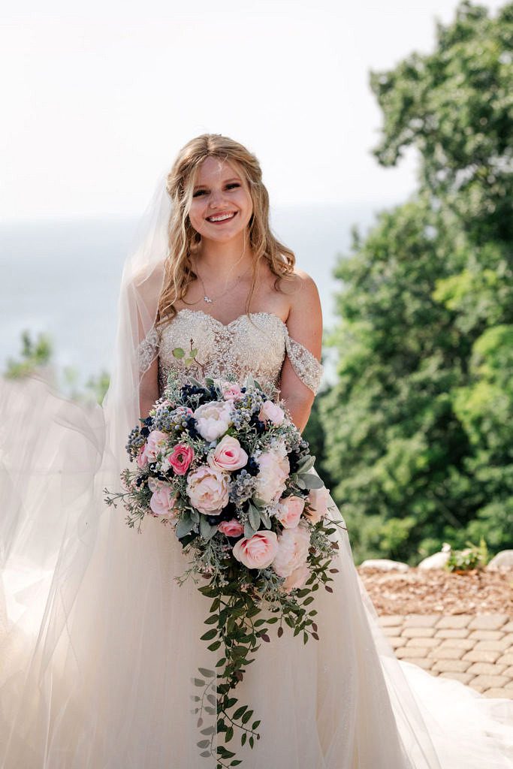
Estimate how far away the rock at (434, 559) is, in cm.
759.8
